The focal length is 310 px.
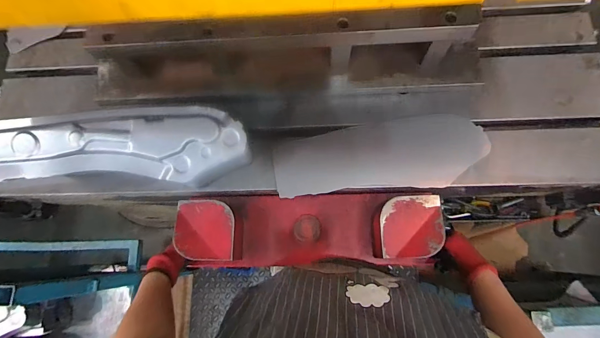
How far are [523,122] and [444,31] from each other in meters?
0.292

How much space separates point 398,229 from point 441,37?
0.379 m

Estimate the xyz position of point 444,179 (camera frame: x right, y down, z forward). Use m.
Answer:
(0.304, 0.022, 0.655)

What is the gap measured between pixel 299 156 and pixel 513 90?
1.603 ft

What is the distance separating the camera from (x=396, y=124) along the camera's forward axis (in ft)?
2.282

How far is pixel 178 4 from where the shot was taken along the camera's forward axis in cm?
23.4

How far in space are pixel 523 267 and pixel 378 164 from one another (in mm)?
1443

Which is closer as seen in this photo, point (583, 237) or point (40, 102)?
point (40, 102)

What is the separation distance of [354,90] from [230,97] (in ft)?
0.926

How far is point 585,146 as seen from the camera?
2.106 feet

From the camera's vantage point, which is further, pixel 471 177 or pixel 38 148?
pixel 471 177

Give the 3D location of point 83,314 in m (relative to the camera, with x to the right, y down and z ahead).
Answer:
(-0.724, 0.484, 1.039)

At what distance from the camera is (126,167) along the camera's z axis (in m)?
0.563

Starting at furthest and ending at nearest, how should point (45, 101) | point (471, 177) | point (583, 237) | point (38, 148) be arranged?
point (583, 237) > point (45, 101) > point (471, 177) > point (38, 148)

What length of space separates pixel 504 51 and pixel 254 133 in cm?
57.5

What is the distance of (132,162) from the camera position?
561mm

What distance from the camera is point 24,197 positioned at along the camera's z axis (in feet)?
2.538

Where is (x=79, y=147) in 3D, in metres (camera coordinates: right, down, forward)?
(-0.392, -0.039, 0.552)

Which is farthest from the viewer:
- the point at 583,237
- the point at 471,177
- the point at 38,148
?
the point at 583,237

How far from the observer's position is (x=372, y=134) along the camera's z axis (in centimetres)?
69.9

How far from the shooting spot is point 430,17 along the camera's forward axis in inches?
22.35

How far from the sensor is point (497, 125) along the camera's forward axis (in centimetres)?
71.6

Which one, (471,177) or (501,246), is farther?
(501,246)
